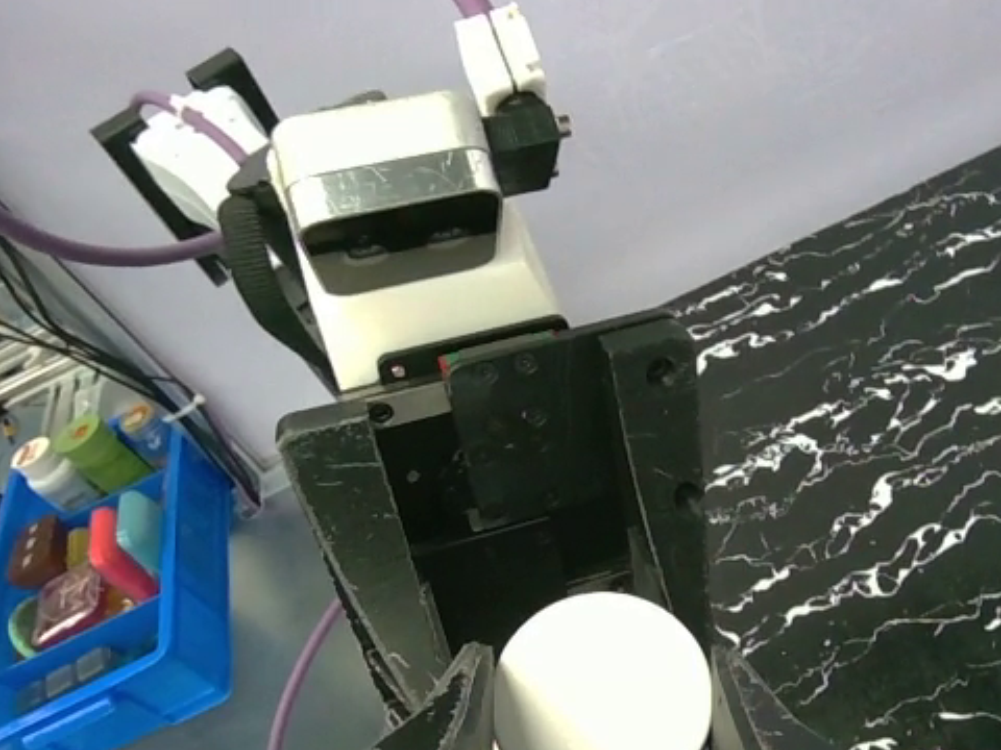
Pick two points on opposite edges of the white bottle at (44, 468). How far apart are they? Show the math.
Actual size ≈ 7.4 cm
Edges: (22, 445), (81, 507)
Size in the image = √((81 - 22)² + (507 - 445)²) = 86 px
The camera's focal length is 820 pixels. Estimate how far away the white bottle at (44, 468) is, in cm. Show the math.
Depth = focal length × actual size / size in the image = 820 × 7.4 / 86 = 70.6 cm
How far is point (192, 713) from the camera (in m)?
0.641
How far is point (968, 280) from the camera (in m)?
0.673
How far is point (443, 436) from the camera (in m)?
0.208
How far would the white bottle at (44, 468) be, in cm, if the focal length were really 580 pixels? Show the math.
Depth = focal length × actual size / size in the image = 580 × 7.4 / 86 = 49.9 cm
